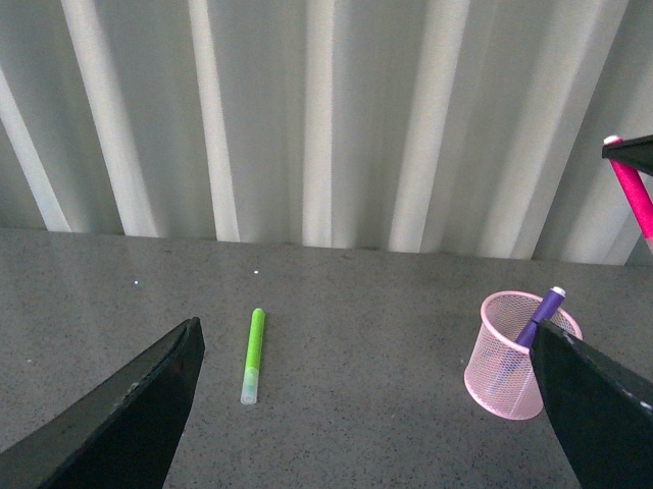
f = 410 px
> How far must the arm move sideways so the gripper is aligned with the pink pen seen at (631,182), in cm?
Something like 19.8cm right.
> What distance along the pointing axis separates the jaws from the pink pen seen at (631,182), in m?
The pink pen seen at (631,182) is 0.181m ahead.
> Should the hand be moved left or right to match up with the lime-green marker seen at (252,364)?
Easy: left.
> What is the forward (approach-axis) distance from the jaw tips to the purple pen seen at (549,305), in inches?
About 9.4in.
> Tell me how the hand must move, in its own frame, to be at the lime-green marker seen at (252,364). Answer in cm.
In the end effector's own frame, reaching the lime-green marker seen at (252,364) takes a move of 8.9cm left, 25.8cm down and 24.3cm forward.
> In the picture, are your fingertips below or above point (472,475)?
The fingertips appear above point (472,475) in the picture.
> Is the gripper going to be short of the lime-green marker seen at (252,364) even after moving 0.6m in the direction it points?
no
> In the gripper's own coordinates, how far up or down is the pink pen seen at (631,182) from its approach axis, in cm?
In the gripper's frame, the vertical correction needed to align with the pink pen seen at (631,182) is 2.7cm down.
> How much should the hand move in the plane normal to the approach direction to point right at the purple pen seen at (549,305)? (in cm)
The in-plane displacement from the gripper axis to the purple pen seen at (549,305) amounts to 21.0cm right and 17.5cm down.
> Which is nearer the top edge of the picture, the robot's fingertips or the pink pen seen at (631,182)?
The pink pen seen at (631,182) is nearer the top of the picture than the robot's fingertips.
